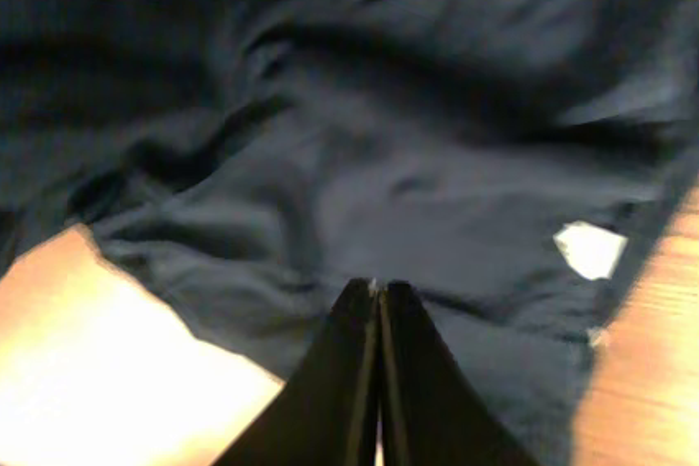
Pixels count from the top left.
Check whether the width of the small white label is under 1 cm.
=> no
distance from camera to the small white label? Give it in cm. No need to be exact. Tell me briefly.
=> The camera is 22 cm from the small white label.
